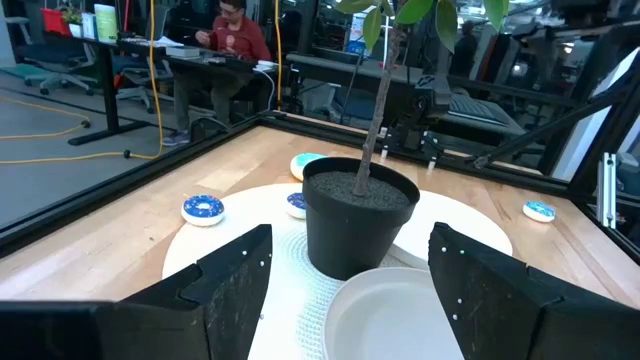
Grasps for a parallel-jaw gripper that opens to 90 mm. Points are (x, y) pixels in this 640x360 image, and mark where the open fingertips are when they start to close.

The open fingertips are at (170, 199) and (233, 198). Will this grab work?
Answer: No

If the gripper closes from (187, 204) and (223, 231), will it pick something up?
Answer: Yes

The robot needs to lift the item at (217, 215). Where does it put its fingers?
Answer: [[172, 217], [231, 216]]

